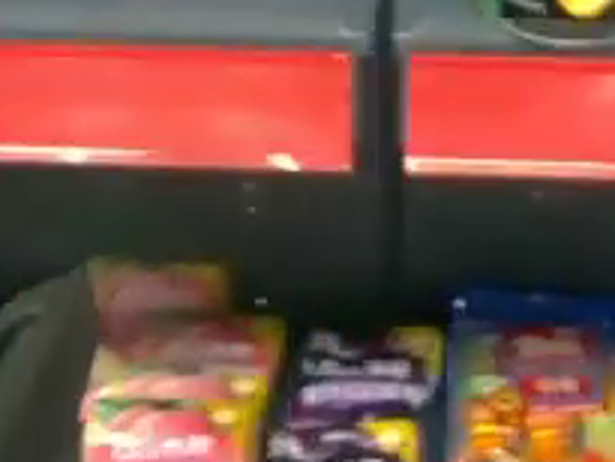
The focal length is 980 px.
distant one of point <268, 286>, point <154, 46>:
point <268, 286>
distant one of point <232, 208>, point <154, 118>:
point <232, 208>
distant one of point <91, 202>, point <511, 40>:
point <91, 202>
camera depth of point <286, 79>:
338mm
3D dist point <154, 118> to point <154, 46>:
24mm
